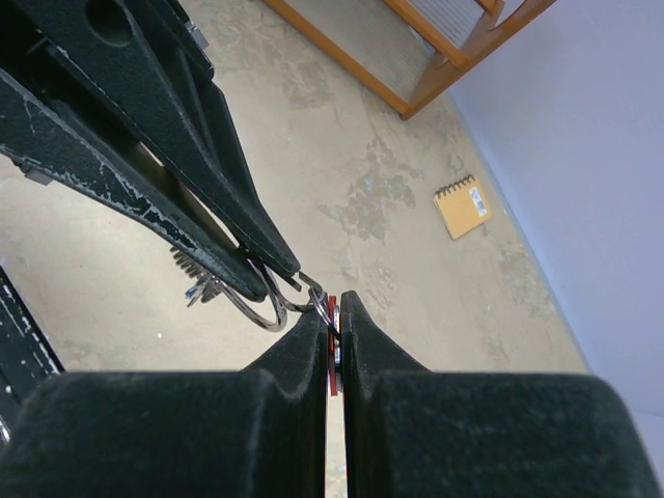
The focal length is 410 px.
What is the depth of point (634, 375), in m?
0.740
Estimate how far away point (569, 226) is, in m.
0.711
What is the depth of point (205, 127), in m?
0.123
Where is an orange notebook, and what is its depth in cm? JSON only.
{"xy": [462, 202], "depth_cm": 69.9}
